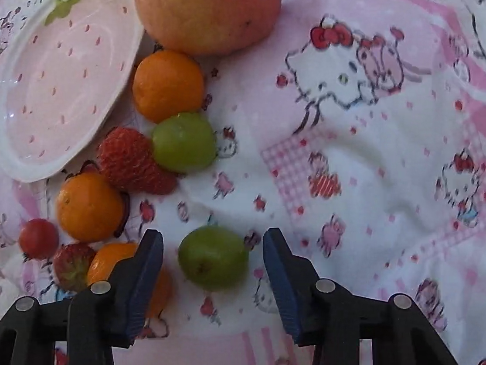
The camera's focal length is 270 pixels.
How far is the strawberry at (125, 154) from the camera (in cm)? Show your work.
Actual span ≈ 4.1 cm
Edge pixels: (109, 133), (153, 193)
Apparent span = √((153 − 109)² + (193 − 133)²) = 74 px
Depth = focal length × actual span / apparent span = 270 × 4.1 / 74 = 15.0 cm
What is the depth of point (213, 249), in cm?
11.1
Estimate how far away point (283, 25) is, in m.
0.134
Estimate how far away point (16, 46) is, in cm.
21.4
